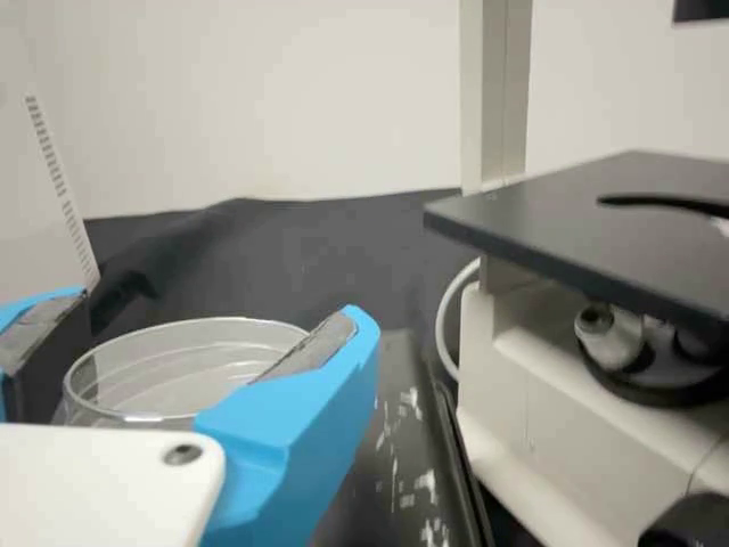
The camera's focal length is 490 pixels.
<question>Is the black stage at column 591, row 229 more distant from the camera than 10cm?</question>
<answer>Yes.</answer>
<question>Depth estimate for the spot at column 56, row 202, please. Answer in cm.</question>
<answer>50.4cm.</answer>
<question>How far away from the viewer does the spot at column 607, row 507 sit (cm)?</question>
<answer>22.5cm.</answer>
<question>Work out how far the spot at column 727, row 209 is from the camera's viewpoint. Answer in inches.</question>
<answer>8.4in.</answer>
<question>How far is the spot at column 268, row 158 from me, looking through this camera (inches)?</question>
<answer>33.7in.</answer>
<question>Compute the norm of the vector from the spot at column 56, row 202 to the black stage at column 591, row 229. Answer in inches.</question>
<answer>19.8in.</answer>
